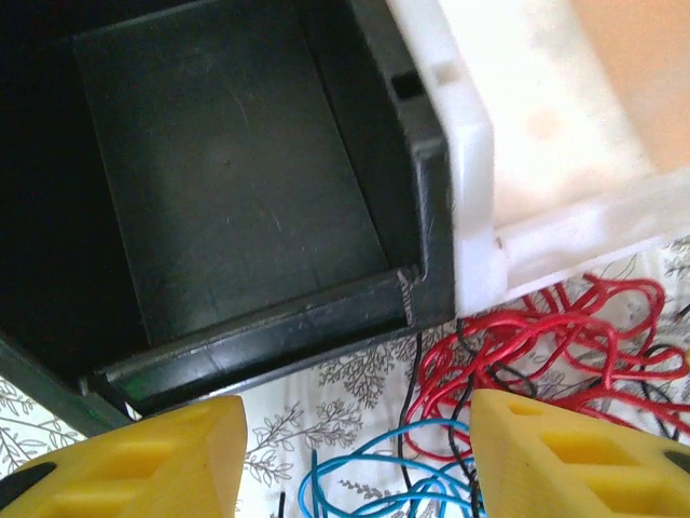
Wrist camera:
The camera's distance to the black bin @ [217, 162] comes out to 6.9 inches.
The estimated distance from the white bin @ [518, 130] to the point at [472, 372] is 4.1 inches.
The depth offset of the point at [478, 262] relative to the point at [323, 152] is -2.1 inches.
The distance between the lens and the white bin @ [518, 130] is 7.0 inches.
